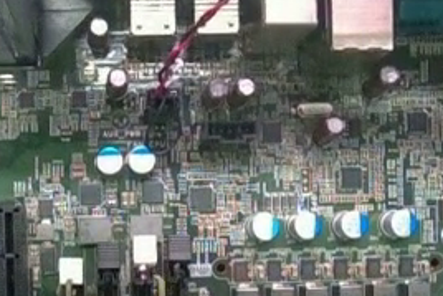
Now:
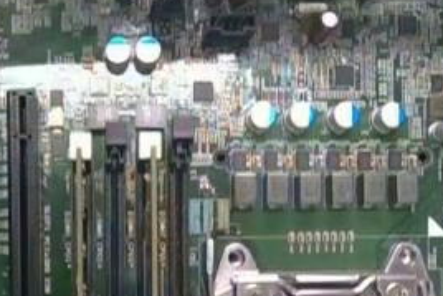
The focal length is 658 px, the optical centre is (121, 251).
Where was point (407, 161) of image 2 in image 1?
[419, 267]
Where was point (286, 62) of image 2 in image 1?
[289, 164]
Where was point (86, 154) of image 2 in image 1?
[77, 278]
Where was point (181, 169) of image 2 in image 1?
[178, 285]
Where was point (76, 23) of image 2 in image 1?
[65, 128]
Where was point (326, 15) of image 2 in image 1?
[331, 120]
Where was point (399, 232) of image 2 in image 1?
out of view
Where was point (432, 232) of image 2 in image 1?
out of view
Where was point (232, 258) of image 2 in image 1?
out of view
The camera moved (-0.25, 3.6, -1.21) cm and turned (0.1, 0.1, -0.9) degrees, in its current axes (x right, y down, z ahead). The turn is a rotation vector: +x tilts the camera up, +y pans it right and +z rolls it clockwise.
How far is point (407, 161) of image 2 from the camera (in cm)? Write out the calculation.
Match in image 1: (419, 267)
Lens distortion: small
With the camera's turn undone = (419, 267) rotated by (-0.1, -0.1, 0.9) degrees = (417, 273)
Shift in y = 273 - 161 = 112 px
Pixels from centre = 273 - 251 = 22 px
Depth = (focal length * move down - pixels from centre * move ahead) / shift = (658 * 3.6 - 22 * (-1.21)) / 112 = (2368.8 - (-26.62)) / 112 = 2395.42 / 112 = 21.4 cm
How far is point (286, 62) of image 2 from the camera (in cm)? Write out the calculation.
Match in image 1: (289, 164)
Lens distortion: small
With the camera's turn undone = (289, 164) rotated by (-0.1, -0.1, 0.9) degrees = (289, 168)
Shift in y = 168 - 62 = 106 px
Pixels from centre = 168 - 251 = -83 px
Depth = (focal length * move down - pixels from centre * move ahead) / shift = (658 * 3.6 - (-83) * (-1.21)) / 106 = (2368.8 - 100.43) / 106 = 2268.37 / 106 = 21.4 cm
